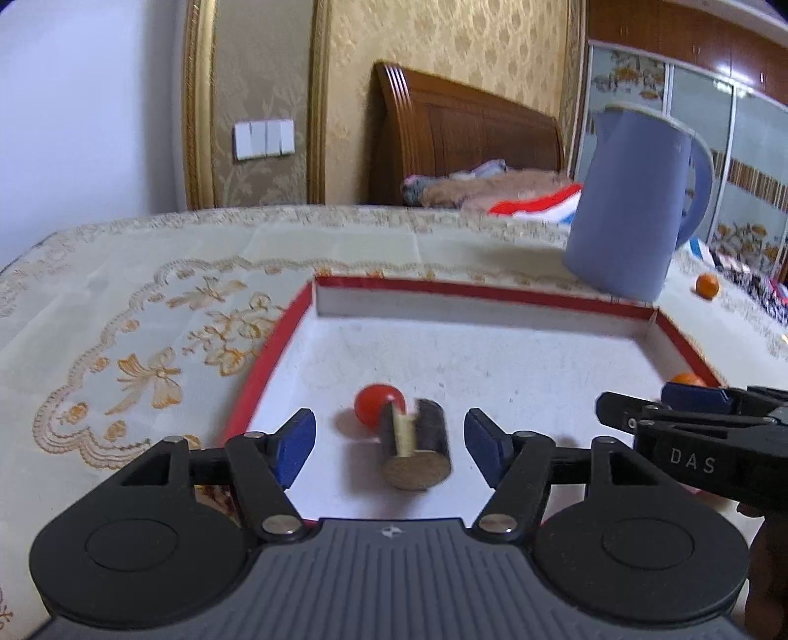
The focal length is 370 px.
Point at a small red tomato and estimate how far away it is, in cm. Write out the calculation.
Pixel: (370, 400)
Endpoints: (355, 415), (400, 391)
Size in pixels = sqrt((400 - 355)**2 + (415 - 391)**2) = 51 px
Physical size ~ 2.7 cm
Distance = focal length * physical size / size in pixels = 370 * 2.7 / 51 = 19.6 cm
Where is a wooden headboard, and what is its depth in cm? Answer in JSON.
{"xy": [442, 125], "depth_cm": 121.6}
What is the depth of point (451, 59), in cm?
123.5
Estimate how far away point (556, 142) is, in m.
2.139
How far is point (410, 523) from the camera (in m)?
0.061
